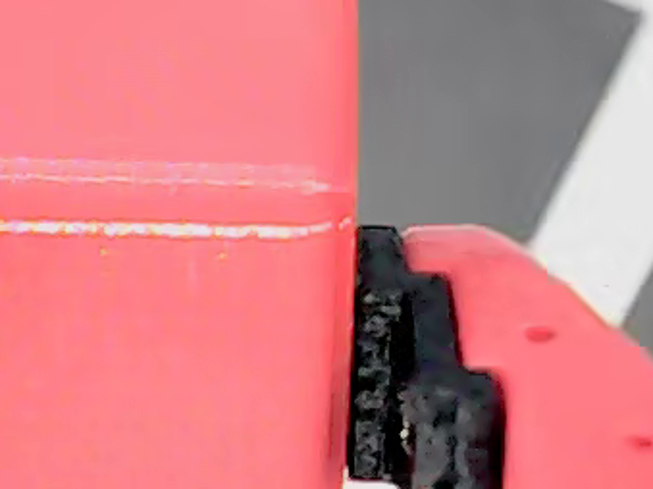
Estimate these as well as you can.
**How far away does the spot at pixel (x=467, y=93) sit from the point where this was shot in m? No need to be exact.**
0.18 meters.

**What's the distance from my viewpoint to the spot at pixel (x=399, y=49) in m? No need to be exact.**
0.18 meters.

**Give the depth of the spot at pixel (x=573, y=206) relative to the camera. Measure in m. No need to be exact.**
0.19 meters.

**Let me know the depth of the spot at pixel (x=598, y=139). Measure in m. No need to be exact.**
0.18 meters.

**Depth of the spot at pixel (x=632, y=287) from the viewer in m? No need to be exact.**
0.19 meters.

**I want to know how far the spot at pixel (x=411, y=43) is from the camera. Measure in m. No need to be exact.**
0.18 meters.

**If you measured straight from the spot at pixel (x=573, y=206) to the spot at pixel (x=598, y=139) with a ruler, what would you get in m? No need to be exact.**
0.01 meters.

